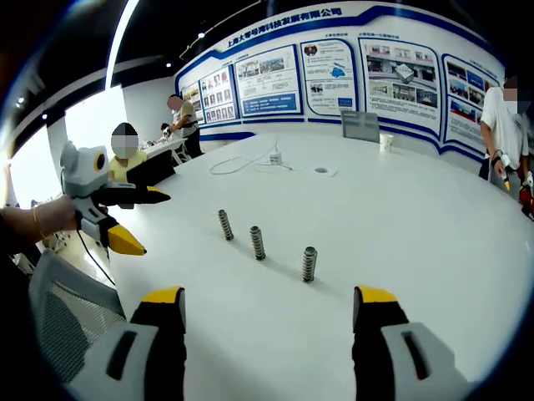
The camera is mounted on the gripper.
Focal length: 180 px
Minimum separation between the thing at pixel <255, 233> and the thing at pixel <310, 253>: 0.07 meters
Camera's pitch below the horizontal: 30°
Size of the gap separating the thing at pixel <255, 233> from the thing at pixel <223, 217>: 0.07 meters
